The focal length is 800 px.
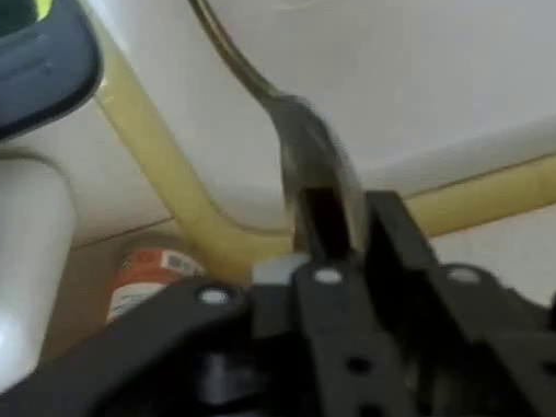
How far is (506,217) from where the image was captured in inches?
19.70

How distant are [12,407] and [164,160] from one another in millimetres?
397

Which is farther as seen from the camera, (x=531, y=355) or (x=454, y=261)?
(x=454, y=261)

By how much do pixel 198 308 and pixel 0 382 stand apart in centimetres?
31.8

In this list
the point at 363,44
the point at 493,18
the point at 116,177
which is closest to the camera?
the point at 116,177

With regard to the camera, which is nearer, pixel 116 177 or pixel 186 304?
pixel 186 304

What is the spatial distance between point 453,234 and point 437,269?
381 millimetres

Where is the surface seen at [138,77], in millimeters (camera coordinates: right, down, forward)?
(-82, -77, 460)

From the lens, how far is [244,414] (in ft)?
0.41

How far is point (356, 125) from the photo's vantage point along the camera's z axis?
539 mm

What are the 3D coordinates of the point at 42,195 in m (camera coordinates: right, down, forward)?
(-0.137, -0.007, 0.454)

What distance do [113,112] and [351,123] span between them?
16.8 cm

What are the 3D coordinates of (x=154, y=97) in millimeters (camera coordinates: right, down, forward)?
(-74, -66, 471)

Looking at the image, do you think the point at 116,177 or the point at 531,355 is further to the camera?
the point at 116,177

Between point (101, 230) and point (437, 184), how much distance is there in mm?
215

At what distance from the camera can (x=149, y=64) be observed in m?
0.46

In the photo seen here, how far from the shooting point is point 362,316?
0.12m

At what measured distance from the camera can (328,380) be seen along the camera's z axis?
0.317 feet

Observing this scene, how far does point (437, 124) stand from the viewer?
0.52 metres

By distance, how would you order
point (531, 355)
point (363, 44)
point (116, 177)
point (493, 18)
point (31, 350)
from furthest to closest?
point (363, 44), point (493, 18), point (116, 177), point (31, 350), point (531, 355)

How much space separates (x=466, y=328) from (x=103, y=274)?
0.44 meters

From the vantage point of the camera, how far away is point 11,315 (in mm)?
395

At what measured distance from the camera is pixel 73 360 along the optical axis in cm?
10.4
